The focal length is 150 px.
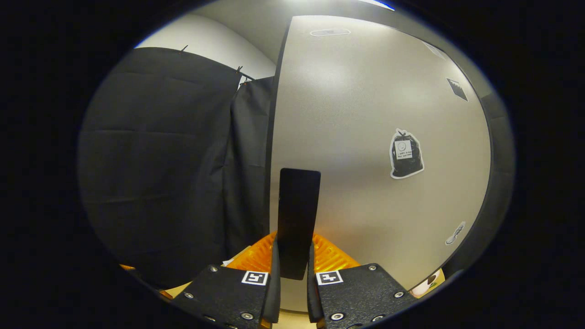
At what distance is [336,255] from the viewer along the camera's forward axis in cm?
8.8

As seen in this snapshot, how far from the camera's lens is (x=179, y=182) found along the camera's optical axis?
491 mm

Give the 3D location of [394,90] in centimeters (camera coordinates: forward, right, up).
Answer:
(11.0, 11.0, 9.5)

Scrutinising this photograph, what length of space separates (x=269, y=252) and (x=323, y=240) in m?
0.049

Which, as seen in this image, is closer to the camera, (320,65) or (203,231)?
(320,65)

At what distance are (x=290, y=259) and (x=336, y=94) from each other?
190 millimetres

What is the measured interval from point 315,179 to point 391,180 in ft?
0.267

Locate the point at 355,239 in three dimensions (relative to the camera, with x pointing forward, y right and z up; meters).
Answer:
(0.132, 0.068, -0.088)

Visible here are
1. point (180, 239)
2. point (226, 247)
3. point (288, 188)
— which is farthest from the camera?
point (226, 247)

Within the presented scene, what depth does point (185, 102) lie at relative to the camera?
0.441 m

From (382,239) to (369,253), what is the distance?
0.085 ft

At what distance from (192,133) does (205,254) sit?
66.9 cm

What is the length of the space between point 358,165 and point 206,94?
2.217 feet

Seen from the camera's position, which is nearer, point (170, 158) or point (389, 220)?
point (389, 220)

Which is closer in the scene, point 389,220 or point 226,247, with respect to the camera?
point 389,220

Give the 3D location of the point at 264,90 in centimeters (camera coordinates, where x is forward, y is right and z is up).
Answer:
(54.9, -12.6, 38.5)

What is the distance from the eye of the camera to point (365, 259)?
0.129 metres

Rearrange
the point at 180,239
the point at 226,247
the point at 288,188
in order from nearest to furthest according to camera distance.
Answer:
the point at 288,188
the point at 180,239
the point at 226,247

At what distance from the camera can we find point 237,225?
2.041 ft

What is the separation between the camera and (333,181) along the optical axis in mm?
137

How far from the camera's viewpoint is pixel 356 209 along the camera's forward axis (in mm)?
132

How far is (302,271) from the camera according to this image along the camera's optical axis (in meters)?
0.113

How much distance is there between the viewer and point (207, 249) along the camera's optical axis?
1.777 feet
